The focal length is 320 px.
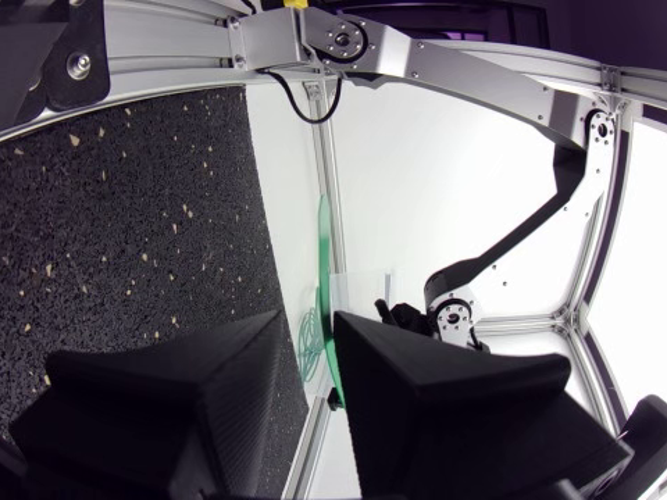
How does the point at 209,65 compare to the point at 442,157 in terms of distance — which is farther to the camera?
the point at 442,157

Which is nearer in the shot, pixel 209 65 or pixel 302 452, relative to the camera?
pixel 209 65

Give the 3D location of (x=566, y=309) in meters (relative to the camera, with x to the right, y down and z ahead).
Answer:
(0.746, 0.197, 0.798)

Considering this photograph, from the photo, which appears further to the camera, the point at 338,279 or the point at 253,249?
the point at 338,279

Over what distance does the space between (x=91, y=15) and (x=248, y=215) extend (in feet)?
0.877

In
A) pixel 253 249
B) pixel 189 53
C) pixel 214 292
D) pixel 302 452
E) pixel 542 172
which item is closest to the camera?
pixel 189 53

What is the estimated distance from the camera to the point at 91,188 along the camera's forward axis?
135 mm

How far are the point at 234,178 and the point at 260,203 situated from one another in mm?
69

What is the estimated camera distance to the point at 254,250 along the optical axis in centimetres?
36.0

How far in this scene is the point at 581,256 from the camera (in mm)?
729

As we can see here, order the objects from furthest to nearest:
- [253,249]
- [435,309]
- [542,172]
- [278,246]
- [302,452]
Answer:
[542,172] → [302,452] → [278,246] → [253,249] → [435,309]

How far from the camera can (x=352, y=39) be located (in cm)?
22.5

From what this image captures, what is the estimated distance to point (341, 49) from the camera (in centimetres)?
23.0

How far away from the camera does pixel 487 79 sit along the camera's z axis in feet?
0.773

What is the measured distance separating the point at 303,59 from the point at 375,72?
71 mm

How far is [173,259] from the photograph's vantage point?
8.46 inches

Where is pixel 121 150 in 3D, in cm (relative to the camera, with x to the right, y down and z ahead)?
(-13.0, -6.0, 15.6)

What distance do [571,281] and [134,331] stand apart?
1058mm

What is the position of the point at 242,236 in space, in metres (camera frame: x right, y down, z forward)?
(-0.097, -0.014, 0.327)

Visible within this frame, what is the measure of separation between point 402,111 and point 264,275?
0.488 meters

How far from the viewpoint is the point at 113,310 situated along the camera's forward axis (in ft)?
0.506

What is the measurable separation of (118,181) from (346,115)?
599 mm

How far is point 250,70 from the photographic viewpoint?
0.267 meters
